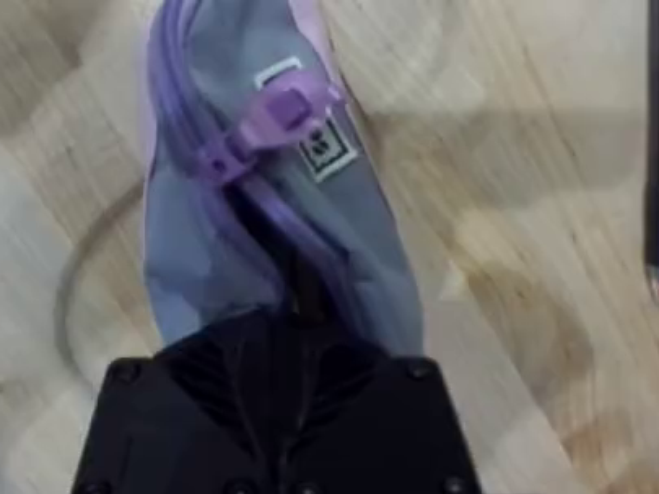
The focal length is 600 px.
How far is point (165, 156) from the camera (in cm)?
19.1
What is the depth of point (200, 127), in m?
0.182
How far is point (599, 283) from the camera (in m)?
0.255
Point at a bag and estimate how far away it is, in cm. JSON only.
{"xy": [257, 138], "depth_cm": 17.7}
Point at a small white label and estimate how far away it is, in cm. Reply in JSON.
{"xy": [327, 148], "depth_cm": 18.8}
